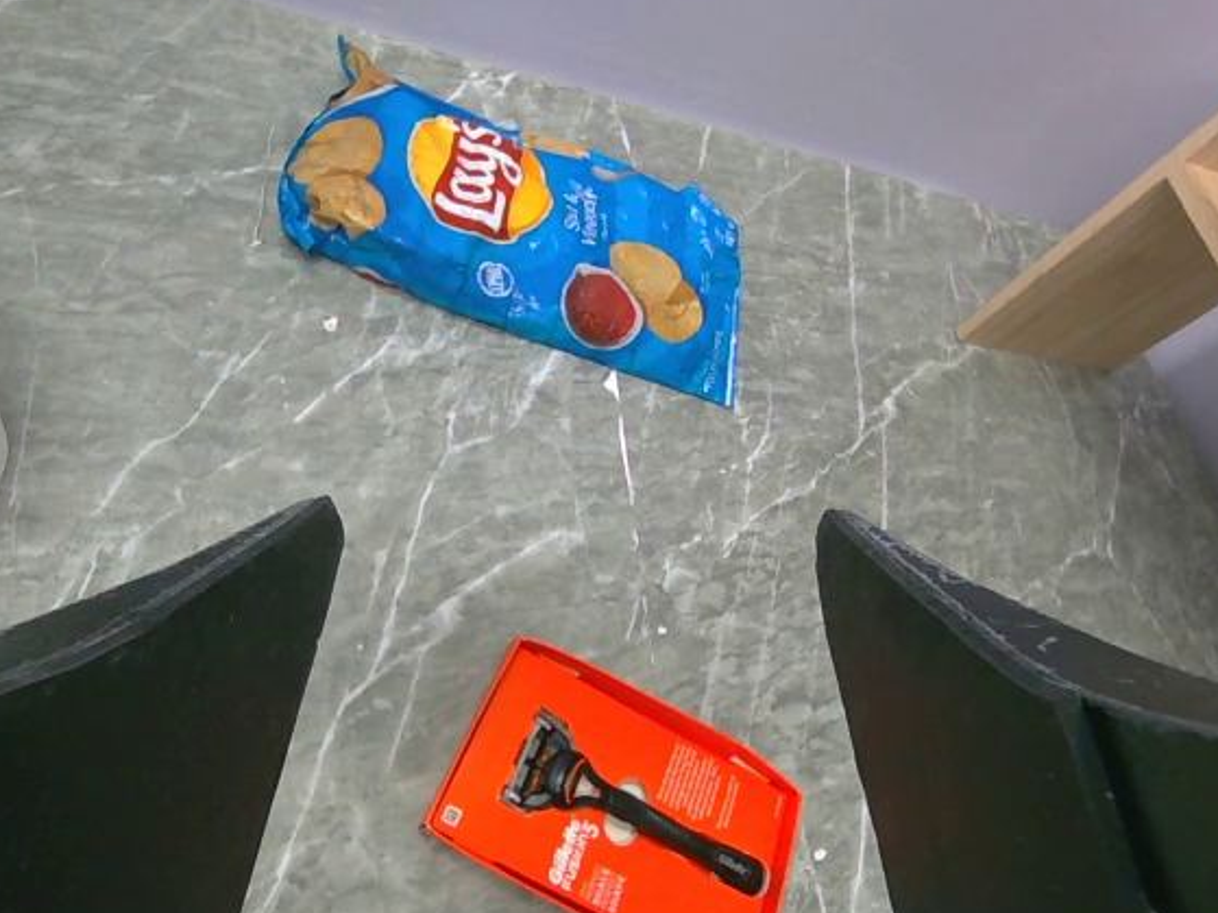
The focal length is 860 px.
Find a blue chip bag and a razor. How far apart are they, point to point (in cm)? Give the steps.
Blue chip bag: at (539, 238), depth ≈ 54.2 cm
Razor: at (554, 776), depth ≈ 39.9 cm
Gap across the image ≈ 28.4 cm
Depth gap = 54.2 - 39.9 = 14.3 cm
Straight-line distance = √(gap across the image² + depth gap²) = √(28.4² + 14.3²) = 31.8 cm
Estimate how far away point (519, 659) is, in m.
0.420
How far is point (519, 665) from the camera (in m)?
0.419
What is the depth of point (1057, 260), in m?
0.644
